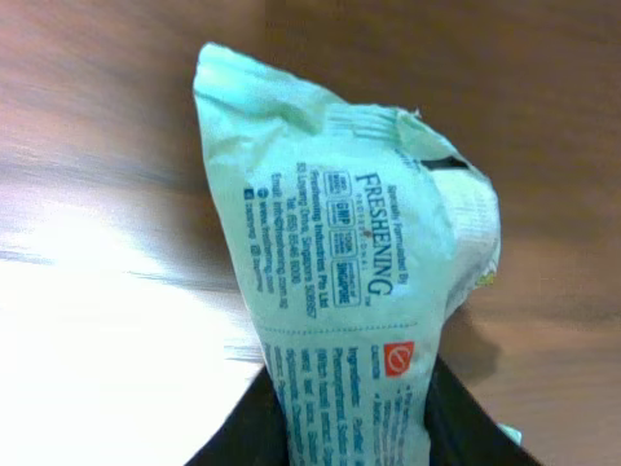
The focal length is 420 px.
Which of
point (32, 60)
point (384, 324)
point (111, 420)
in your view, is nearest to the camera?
point (384, 324)

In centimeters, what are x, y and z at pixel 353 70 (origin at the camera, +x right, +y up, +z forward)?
(1.2, 4.3, 11.1)

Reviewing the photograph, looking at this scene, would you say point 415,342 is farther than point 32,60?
No

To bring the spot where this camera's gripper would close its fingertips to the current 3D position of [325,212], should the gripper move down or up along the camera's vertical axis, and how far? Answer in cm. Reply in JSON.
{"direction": "up", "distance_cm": 3.8}

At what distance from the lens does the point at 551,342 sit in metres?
0.15

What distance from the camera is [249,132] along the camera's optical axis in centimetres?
7.9

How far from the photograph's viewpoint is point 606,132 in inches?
5.04

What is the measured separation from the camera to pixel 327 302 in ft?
0.22

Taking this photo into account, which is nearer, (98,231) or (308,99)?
(308,99)

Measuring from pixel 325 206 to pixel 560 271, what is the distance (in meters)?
0.11

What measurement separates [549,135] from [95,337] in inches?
5.74

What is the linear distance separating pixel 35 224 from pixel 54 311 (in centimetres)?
2.4

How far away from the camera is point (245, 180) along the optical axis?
75 mm

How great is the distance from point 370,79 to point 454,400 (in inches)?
3.29

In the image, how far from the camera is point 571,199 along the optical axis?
0.435 ft

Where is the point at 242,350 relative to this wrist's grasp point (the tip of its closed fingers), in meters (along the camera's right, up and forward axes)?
(-0.028, 0.000, 0.033)

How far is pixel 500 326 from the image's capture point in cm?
14.1

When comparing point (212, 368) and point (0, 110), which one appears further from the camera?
point (212, 368)

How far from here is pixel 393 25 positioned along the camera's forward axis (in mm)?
110

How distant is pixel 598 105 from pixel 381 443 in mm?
123

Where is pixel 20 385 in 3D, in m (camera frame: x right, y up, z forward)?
(-0.078, -0.041, 0.119)

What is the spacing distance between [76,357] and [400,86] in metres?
0.12

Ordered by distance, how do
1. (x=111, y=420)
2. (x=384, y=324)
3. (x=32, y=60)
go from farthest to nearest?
(x=111, y=420) → (x=32, y=60) → (x=384, y=324)

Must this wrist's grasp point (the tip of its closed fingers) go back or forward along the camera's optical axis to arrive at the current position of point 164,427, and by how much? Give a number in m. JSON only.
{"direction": "forward", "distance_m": 0.035}

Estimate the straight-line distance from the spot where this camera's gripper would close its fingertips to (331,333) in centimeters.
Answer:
3.2

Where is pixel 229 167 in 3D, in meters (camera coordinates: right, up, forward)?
(-0.014, 0.012, 0.077)

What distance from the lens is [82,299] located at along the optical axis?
0.12 meters
